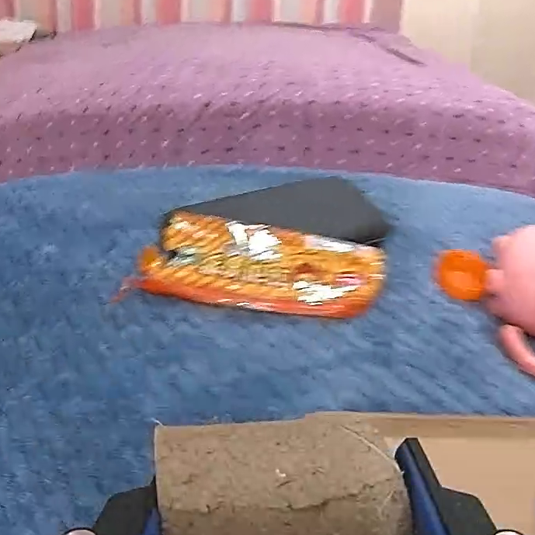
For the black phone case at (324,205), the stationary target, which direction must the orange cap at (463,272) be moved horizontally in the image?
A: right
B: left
B
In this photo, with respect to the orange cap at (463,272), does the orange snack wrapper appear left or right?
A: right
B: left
B
